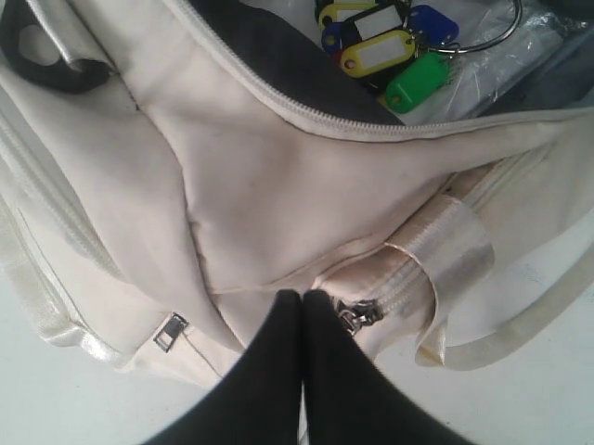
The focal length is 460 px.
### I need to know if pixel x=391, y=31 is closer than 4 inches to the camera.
no

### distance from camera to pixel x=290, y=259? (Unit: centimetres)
16.1

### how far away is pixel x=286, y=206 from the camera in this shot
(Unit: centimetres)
16.3

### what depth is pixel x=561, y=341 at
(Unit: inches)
12.2

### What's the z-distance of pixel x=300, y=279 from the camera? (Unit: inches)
6.3

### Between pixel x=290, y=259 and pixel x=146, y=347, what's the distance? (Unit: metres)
0.135

